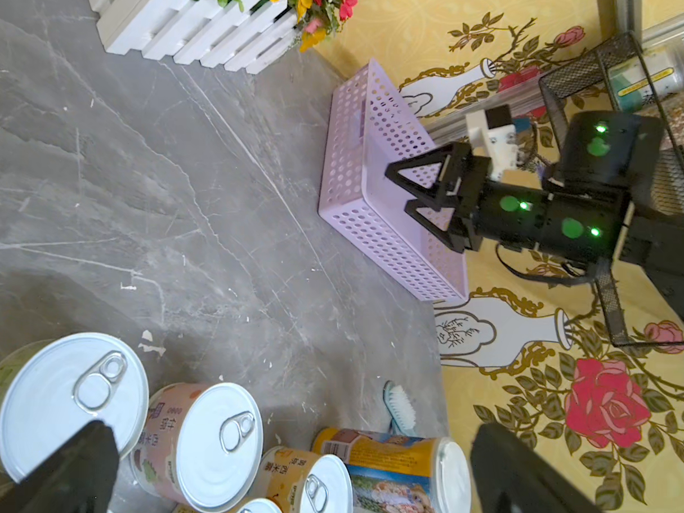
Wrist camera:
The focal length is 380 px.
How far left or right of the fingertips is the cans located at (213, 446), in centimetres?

It comes to 5.1 cm to the left.

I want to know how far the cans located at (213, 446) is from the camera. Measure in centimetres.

It's roughly 25.9 cm from the lens.

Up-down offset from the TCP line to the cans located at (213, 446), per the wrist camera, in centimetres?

Go 15.4 cm down.

